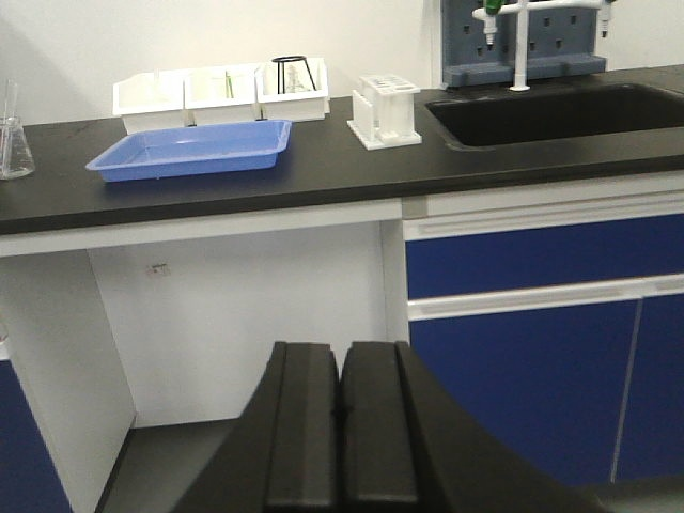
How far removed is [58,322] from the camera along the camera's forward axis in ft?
3.42

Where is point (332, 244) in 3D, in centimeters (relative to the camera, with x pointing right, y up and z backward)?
(-2.0, -1.0, -121.6)

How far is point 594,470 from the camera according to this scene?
102.6 centimetres

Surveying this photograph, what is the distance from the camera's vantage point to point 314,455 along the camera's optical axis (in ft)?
0.26

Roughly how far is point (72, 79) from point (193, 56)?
0.33 meters

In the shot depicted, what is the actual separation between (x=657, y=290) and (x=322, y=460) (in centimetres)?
95.8

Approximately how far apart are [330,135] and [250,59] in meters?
0.49

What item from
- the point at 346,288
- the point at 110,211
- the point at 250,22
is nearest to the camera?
the point at 110,211

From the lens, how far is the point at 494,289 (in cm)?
86.7

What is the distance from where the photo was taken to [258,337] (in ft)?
4.28

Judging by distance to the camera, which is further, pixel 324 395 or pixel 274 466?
pixel 324 395

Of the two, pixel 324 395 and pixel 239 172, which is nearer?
pixel 324 395

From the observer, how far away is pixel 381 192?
777 millimetres

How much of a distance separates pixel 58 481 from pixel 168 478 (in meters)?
0.31

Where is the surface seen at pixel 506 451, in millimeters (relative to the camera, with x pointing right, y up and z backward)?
(24, -31, -78)

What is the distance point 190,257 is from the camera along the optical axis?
121.4cm

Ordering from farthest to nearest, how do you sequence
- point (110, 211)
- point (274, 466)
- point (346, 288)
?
point (346, 288), point (110, 211), point (274, 466)

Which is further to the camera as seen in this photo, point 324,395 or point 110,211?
point 110,211

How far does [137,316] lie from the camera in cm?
127.0

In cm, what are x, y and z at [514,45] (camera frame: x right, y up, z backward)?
(44.8, 50.5, -138.1)

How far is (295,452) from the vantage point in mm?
80

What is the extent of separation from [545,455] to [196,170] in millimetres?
826

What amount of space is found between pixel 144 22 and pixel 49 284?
2.372 feet
